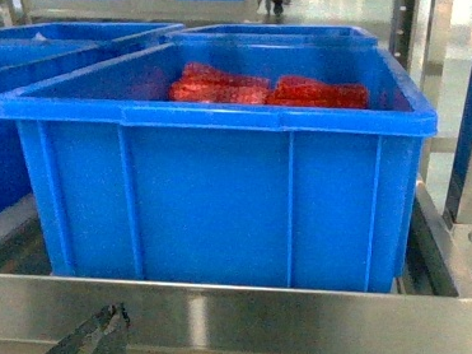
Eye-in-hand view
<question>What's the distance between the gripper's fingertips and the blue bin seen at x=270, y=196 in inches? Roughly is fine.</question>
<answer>12 inches</answer>
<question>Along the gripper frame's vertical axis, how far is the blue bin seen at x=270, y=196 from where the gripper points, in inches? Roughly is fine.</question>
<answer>down by 5 inches</answer>
